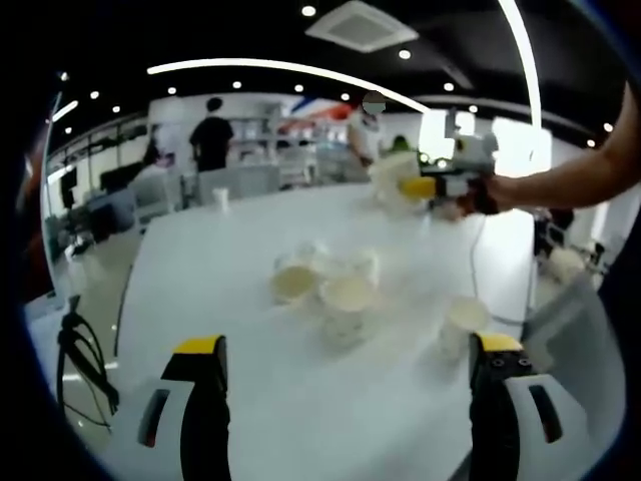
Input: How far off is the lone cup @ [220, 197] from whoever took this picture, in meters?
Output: approx. 0.81 m
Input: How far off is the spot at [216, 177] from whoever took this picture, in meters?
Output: approx. 0.93 m
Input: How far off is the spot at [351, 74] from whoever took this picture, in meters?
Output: approx. 3.63 m
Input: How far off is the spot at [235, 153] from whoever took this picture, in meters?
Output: approx. 4.15 m
